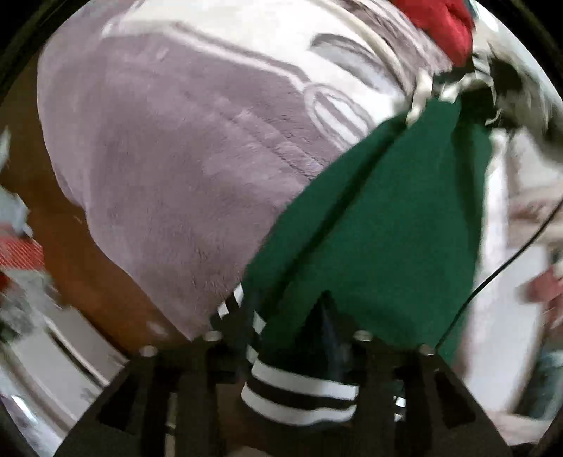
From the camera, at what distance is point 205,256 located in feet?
0.476

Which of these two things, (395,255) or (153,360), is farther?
(395,255)

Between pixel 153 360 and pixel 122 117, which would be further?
pixel 122 117

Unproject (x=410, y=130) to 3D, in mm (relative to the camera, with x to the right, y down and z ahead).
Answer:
(120, -99, 158)

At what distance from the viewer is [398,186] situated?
142mm

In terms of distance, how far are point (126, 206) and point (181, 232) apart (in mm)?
53

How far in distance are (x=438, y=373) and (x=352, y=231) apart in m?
0.097

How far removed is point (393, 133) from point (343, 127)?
0.049m

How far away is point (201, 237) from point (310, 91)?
158 millimetres

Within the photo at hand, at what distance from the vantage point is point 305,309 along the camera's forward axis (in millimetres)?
116

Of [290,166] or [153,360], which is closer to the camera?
[153,360]

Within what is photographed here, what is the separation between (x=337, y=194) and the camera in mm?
143

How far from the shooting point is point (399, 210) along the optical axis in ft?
0.461

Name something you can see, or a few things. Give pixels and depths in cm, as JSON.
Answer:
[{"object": "dark green knit garment", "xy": [380, 218], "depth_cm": 13.7}, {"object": "mauve plush blanket", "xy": [169, 148], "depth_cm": 14.1}]

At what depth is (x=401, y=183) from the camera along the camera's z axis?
143 millimetres

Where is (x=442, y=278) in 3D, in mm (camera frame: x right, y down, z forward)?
(134, 34, 144)

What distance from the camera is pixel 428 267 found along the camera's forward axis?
5.52 inches

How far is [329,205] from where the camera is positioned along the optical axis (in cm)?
14.0
